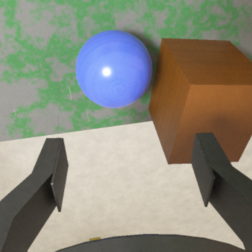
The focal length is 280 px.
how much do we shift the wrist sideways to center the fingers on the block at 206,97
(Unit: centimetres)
In the left-right direction, the block at 206,97 is displaced from the claw by 5.2 centimetres right.
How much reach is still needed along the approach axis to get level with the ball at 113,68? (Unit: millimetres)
In the gripper's forward direction, the gap from the tips to the ball at 113,68 measures 62 millimetres.
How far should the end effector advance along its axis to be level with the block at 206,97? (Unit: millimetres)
To be level with the block at 206,97, the gripper must still advance 48 millimetres.
